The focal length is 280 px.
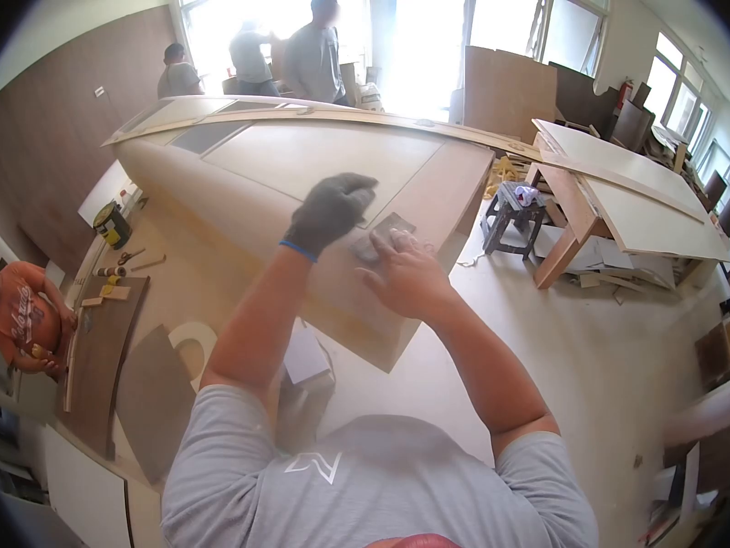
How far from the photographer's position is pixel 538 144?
142.3cm

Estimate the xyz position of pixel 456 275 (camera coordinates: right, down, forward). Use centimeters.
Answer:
(60.9, 1.1, 179.5)

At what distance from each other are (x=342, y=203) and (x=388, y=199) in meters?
0.198

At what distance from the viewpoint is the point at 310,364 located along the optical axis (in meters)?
1.197

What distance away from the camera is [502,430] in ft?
1.042

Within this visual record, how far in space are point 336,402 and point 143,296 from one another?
3.540 ft

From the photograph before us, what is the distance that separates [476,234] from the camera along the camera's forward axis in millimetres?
1898

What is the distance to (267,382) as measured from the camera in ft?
1.213

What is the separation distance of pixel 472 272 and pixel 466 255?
4.79 inches

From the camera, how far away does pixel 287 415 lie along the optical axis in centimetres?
134.7

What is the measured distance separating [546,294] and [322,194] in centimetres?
194.0

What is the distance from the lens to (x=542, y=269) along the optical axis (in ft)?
5.458

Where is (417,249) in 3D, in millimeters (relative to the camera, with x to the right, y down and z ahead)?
(77, -36, 405)

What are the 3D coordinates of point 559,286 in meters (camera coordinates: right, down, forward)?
(1.397, 0.087, 1.653)

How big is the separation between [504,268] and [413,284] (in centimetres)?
166.2

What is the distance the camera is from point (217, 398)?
27.7 cm

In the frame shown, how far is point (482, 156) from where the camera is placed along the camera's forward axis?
2.027 feet
